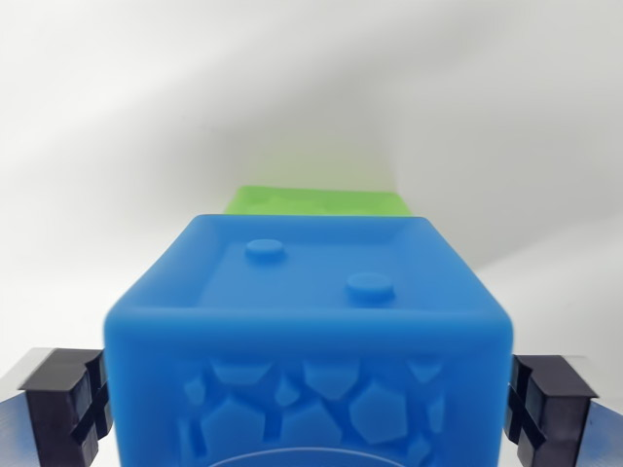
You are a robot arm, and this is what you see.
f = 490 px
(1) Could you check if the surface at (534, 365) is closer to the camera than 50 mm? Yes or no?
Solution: No
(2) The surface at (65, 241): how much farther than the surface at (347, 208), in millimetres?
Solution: 24
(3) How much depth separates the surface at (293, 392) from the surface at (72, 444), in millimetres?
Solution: 21
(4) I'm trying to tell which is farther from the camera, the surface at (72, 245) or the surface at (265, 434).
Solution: surface at (72, 245)
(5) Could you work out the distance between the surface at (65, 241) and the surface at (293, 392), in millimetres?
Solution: 132
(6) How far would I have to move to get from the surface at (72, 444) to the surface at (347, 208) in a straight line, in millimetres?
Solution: 89
